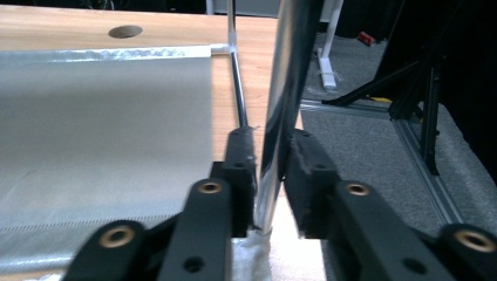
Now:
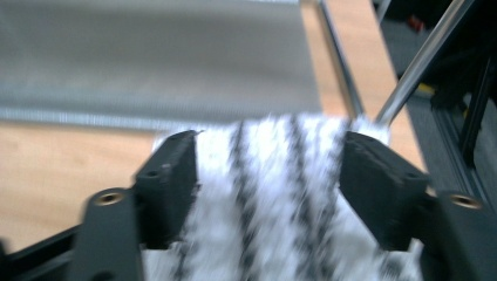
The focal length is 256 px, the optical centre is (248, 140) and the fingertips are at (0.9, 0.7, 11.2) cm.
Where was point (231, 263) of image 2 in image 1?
out of view
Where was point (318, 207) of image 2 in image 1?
out of view
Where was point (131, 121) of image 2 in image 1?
out of view
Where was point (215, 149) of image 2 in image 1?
out of view
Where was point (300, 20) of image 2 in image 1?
[209, 79]
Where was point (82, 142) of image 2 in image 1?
out of view
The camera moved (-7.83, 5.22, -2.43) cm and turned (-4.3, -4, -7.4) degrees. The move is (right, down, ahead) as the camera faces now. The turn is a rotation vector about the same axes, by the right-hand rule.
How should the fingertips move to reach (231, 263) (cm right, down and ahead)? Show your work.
Match in image 1: out of view, so can't triangulate
Depth ≈ 12.9 cm
Right of the camera = (x - centre x) · depth / focal length = (231 - 248) · 12.9 / 256 = -0.9 cm
Down from the camera = (y - centre y) · depth / focal length = (263 - 140) · 12.9 / 256 = 6.2 cm
Offset = (right, down, depth) - fingertips = (-0.9, 6.2, 12.9) - (0.9, 0.7, 11.2) = (-1.8, 5.5, 1.7) cm
Between the fingers? no
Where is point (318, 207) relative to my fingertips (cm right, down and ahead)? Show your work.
Match in image 1: out of view, so can't triangulate
Depth ≈ 14.3 cm
Right of the camera = (x - centre x) · depth / focal length = (318 - 248) · 14.3 / 256 = 3.9 cm
Down from the camera = (y - centre y) · depth / focal length = (207 - 140) · 14.3 / 256 = 3.7 cm
Offset = (right, down, depth) - fingertips = (3.9, 3.7, 14.3) - (0.9, 0.7, 11.2) = (3.0, 3.0, 3.1) cm
Between the fingers? no
